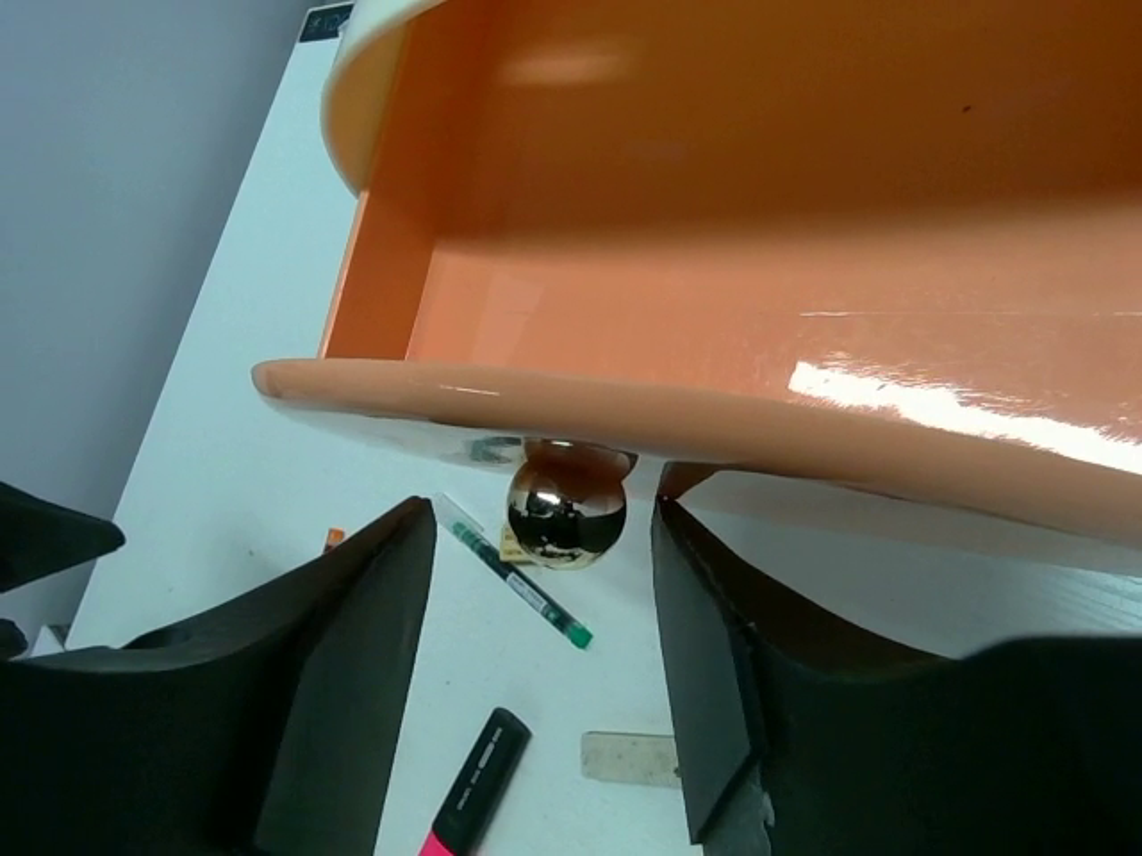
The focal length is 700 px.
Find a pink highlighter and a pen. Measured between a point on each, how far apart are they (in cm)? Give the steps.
Pink highlighter: at (473, 798), depth: about 36.3 cm
Pen: at (466, 530), depth: about 41.9 cm
Offset in the image plane: about 13.4 cm
Depth offset = 41.9 - 36.3 = 5.6 cm
Total distance = sqrt(offset in the image plane^2 + depth offset^2) = sqrt(13.4^2 + 5.6^2) = 14.5 cm
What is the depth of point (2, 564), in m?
0.342
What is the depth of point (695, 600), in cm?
10.8
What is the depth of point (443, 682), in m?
0.409
